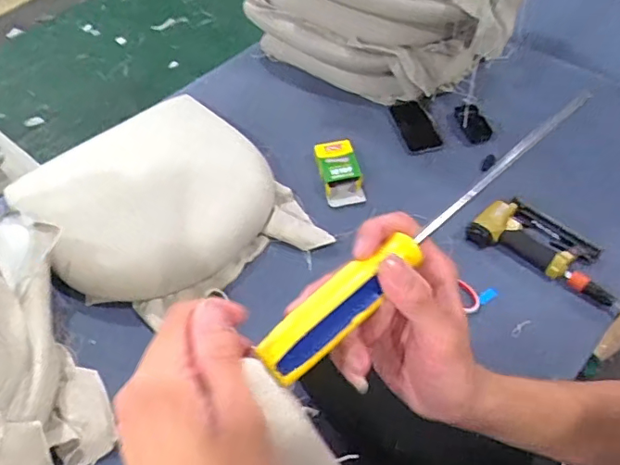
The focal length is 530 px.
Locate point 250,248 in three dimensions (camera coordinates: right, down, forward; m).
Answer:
(-0.111, 0.030, 0.990)

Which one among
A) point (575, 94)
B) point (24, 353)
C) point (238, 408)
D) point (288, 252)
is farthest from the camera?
point (575, 94)

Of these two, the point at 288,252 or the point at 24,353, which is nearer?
the point at 24,353

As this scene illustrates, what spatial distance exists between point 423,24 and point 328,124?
0.310 meters

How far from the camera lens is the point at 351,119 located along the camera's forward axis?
121.9 cm

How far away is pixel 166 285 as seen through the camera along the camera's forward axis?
36.03 inches

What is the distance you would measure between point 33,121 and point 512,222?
246.1cm

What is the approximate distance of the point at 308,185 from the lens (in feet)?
3.526

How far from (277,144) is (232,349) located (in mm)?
952

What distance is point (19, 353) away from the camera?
0.724 meters

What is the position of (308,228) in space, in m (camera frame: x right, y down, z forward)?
(-0.004, -0.008, 0.995)

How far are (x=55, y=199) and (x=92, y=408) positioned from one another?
410 mm

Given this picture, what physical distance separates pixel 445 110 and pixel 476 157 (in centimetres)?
14.7

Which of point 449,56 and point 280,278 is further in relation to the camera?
point 449,56

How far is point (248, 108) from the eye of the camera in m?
1.291

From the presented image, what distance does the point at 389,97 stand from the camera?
47.42 inches

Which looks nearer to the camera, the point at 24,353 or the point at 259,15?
the point at 24,353

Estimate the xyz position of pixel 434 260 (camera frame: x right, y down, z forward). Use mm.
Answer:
(76, 17, 326)

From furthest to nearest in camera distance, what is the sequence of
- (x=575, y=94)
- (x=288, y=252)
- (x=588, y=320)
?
1. (x=575, y=94)
2. (x=288, y=252)
3. (x=588, y=320)

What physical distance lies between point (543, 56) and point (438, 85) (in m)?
0.228

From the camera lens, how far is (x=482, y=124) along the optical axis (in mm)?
1113

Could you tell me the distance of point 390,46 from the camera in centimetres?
110.0

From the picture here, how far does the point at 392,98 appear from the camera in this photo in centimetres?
120.5
